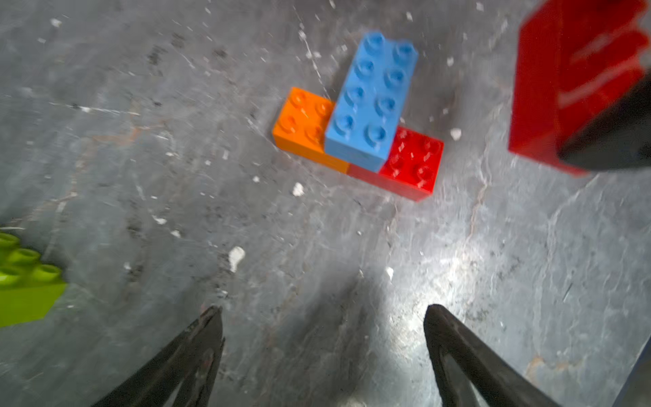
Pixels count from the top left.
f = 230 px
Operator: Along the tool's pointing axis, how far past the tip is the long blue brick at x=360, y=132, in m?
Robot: About 0.052 m
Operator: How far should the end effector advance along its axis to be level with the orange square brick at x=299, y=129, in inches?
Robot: About 2.8 in
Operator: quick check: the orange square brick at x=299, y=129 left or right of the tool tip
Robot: Left
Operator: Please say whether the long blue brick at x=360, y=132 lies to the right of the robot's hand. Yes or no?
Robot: Yes
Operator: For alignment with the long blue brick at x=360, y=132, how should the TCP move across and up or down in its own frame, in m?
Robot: 0.018 m right, 0.063 m up
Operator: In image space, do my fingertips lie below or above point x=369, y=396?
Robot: Above
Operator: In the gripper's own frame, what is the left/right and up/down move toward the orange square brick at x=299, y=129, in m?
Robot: 0.015 m left, 0.059 m up
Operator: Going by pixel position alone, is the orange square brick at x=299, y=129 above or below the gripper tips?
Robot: Above
